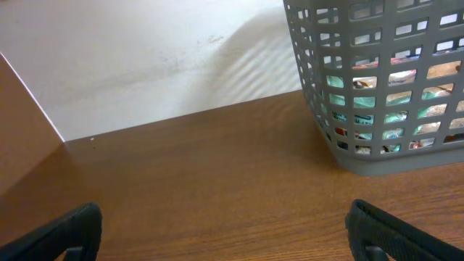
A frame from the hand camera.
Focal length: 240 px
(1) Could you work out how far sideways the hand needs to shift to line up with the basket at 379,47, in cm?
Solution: Looks like 13.5 cm right.
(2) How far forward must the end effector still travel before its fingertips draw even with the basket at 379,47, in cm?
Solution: 15.6 cm.
